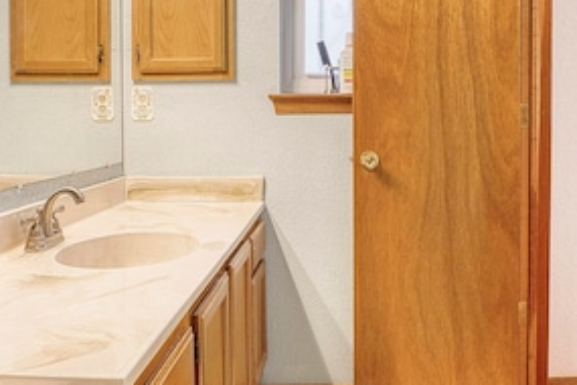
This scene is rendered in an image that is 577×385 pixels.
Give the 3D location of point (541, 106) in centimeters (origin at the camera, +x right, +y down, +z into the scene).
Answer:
(98, -33, 199)

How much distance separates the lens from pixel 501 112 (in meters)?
1.98

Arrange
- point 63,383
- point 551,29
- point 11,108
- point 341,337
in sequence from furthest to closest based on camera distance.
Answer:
point 341,337 → point 551,29 → point 11,108 → point 63,383

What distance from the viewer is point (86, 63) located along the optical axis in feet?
6.34

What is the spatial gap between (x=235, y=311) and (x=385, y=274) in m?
0.67

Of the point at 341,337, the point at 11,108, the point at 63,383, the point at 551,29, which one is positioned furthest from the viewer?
the point at 341,337

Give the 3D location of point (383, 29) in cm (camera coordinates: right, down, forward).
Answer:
(36, -62, 197)

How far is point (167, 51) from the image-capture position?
2174mm

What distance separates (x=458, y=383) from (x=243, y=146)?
1237 millimetres

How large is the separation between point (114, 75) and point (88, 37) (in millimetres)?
233

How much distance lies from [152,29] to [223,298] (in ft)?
3.86

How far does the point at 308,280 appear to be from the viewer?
2.31m

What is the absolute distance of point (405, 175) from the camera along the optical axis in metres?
2.06

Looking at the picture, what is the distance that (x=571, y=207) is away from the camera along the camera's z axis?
221cm

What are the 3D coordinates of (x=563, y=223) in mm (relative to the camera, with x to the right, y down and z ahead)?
(1155, 124, 2225)

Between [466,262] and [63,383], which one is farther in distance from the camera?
[466,262]

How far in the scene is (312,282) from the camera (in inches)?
91.0

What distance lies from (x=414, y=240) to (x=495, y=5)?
95 cm

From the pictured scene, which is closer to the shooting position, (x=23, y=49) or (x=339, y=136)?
(x=23, y=49)

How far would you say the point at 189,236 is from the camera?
1.71 m

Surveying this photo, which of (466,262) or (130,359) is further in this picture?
(466,262)

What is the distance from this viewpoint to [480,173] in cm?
203

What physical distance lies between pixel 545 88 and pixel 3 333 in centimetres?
185
